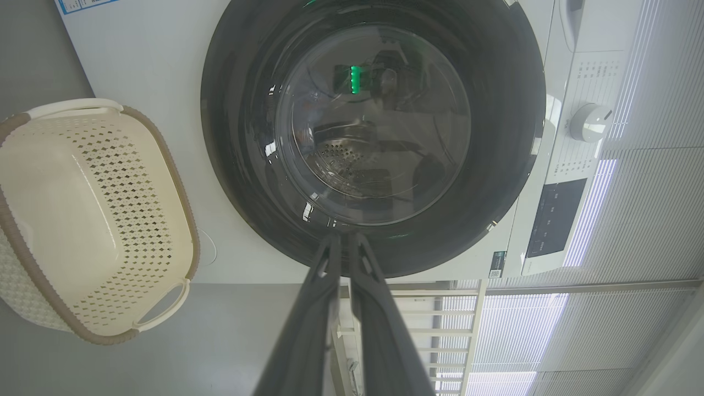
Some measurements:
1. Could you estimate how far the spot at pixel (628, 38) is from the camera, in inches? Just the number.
12.8
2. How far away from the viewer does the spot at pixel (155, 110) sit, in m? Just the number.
0.410
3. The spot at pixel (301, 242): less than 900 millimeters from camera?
Yes.
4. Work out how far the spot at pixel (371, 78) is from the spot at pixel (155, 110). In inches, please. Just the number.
13.4
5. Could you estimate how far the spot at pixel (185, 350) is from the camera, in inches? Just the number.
23.0
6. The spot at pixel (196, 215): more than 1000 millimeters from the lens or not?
No.
